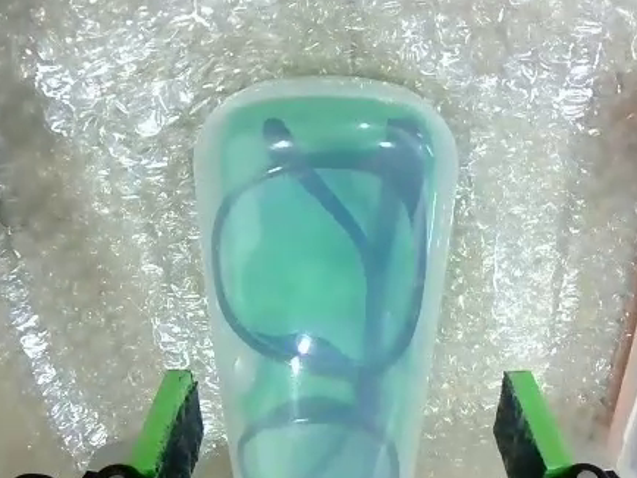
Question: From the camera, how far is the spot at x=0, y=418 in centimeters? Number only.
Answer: 14.5

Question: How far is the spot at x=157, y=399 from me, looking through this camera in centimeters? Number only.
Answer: 12.1

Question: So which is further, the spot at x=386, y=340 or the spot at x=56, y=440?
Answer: spot at x=56, y=440

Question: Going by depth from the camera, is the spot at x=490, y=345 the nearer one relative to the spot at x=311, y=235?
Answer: No.

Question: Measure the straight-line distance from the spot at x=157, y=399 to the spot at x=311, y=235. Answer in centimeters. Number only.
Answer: 5.5

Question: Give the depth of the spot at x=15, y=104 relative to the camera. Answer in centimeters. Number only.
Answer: 13.5

